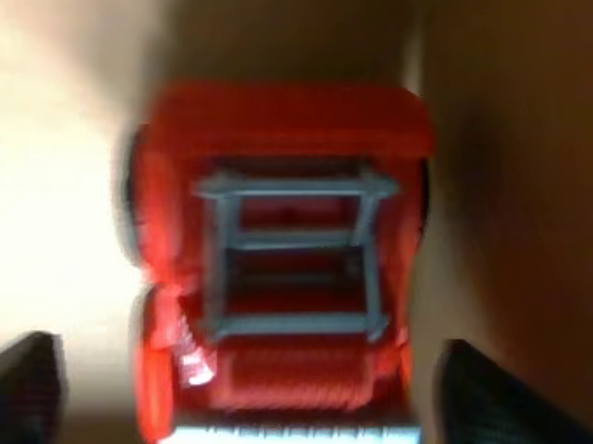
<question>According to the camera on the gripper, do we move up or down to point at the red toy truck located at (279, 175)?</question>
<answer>up</answer>
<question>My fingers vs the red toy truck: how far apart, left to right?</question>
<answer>right 0.6 centimetres</answer>
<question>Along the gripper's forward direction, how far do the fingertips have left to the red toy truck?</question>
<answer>0.8 centimetres</answer>
